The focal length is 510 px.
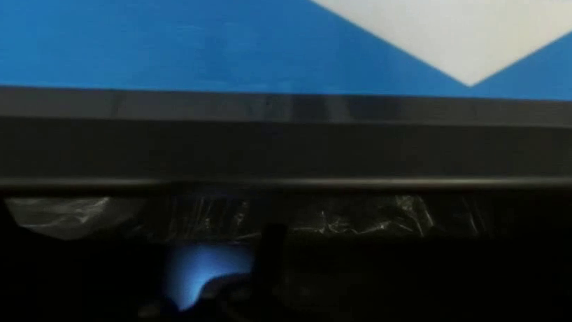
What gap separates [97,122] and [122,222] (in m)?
0.255

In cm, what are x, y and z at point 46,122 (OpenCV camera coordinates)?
(-5.7, -0.9, 12.8)

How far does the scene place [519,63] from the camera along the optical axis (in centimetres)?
13.6

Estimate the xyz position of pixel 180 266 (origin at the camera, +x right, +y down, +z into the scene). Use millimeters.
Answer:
(-104, 105, 520)

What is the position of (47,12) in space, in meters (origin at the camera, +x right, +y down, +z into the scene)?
(-0.059, -0.037, 0.134)

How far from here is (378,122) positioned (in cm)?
13.1

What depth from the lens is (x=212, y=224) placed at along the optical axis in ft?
1.666

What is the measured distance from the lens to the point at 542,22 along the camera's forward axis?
139mm

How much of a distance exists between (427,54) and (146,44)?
73 millimetres

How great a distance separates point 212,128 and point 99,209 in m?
0.183

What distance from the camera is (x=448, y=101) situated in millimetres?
133

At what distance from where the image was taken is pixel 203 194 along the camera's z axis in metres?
0.134

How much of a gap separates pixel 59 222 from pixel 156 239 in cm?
19.9

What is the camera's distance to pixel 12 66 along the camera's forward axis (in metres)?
0.131

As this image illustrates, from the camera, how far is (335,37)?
13.6 centimetres

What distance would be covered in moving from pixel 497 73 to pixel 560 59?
1.9cm

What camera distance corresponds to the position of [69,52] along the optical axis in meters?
0.132

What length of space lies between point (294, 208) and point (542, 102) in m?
0.390
